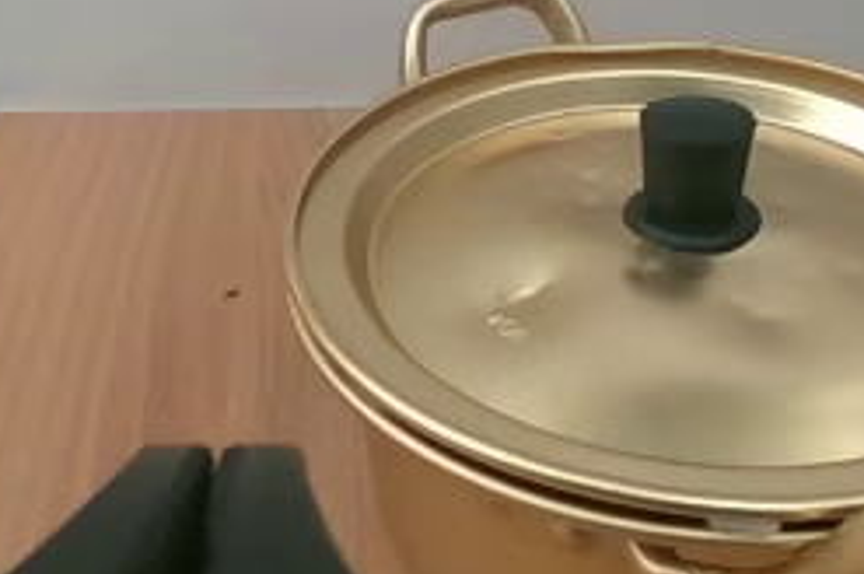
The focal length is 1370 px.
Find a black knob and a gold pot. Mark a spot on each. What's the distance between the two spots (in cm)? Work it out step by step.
Black knob: pixel (690, 173), depth: about 27.3 cm
Gold pot: pixel (708, 358), depth: about 25.4 cm
Difference in the image plane: about 3.4 cm
Depth difference = 27.3 - 25.4 = 1.9 cm
Straight-line distance = sqrt(difference in the image plane^2 + depth difference^2) = sqrt(3.4^2 + 1.9^2) = 3.9 cm
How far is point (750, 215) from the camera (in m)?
0.284
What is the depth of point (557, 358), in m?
0.258
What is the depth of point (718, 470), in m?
0.227
